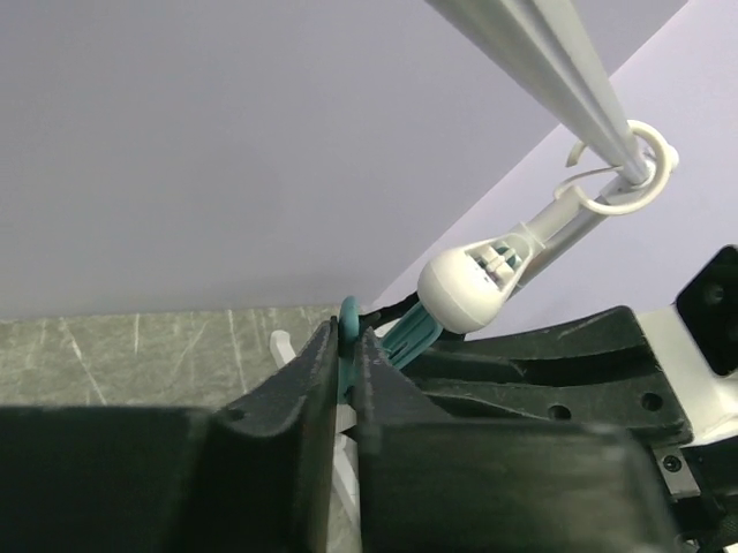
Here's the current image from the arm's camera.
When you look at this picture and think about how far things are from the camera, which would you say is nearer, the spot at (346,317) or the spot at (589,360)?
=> the spot at (346,317)
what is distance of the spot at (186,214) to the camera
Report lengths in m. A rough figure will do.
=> about 0.52 m
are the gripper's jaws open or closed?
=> pretty much closed
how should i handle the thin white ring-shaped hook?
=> gently, without bending it
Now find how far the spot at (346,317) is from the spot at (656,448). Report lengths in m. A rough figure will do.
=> about 0.13 m
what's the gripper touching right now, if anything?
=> it looks like it's got a teal piece between its dark fingertips.
